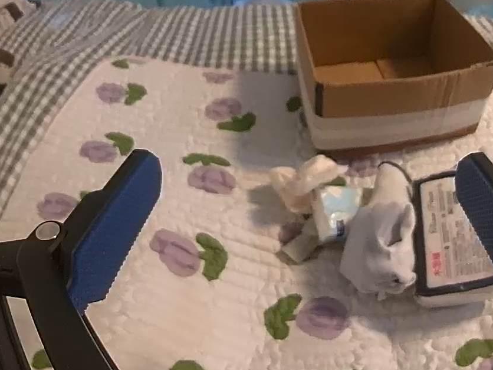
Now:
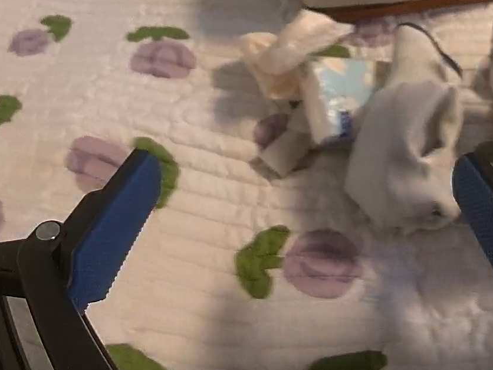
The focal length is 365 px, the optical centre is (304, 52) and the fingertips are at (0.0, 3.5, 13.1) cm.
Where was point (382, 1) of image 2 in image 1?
[370, 144]
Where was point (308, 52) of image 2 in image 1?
[319, 183]
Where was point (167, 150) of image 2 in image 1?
[220, 242]
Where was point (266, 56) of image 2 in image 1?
[290, 184]
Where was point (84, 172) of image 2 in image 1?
[164, 252]
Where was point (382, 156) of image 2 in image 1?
[362, 246]
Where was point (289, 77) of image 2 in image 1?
[304, 198]
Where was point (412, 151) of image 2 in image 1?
[380, 243]
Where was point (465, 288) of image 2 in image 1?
[422, 336]
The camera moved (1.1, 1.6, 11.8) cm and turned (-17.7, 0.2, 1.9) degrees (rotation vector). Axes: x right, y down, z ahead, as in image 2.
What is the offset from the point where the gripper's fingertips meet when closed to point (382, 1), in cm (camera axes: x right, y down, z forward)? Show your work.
Same point in image 1: (370, 144)
Lens distortion: too large to triangulate
Depth: about 27.7 cm
Right of the camera: about 6.1 cm
Down from the camera: about -4.0 cm
Offset = (right, down, depth) - fingertips = (6.1, -4.0, 27.7) - (0.0, 3.5, 13.1) = (6.1, -7.5, 14.6) cm
Between the fingers? no
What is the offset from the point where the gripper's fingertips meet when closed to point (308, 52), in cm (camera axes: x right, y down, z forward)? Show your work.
Same point in image 1: (319, 183)
Lens distortion: too large to triangulate
Depth: about 19.9 cm
Right of the camera = (x - centre x) * depth / focal length = (308 - 304) * 19.9 / 365 = 0.2 cm
Down from the camera = (y - centre y) * depth / focal length = (52 - 52) * 19.9 / 365 = 0.0 cm
Offset = (right, down, depth) - fingertips = (0.2, 0.0, 19.9) - (0.0, 3.5, 13.1) = (0.2, -3.5, 6.8) cm
Between the fingers? no
